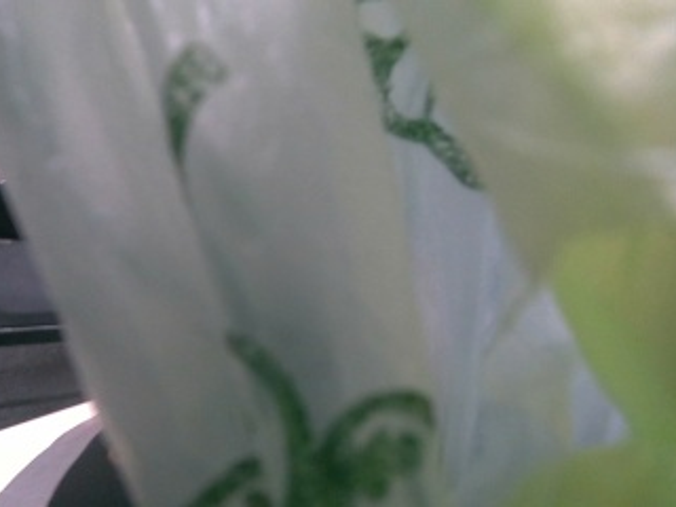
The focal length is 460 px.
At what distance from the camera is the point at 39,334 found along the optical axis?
945mm

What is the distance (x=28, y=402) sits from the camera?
46.76 inches

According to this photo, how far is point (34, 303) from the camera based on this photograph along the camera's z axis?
3.235ft

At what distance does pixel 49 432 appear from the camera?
466 mm

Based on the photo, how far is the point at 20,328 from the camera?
0.917 meters

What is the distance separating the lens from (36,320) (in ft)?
3.101

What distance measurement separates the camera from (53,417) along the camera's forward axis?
48.4 cm

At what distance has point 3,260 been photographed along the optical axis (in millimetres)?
1070
